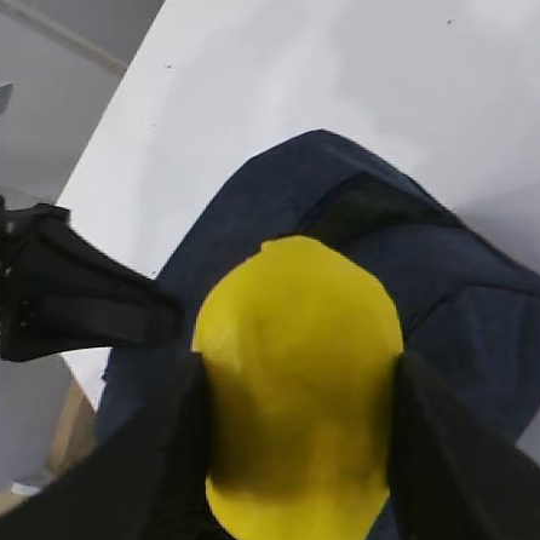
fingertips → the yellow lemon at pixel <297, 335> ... 0.020m
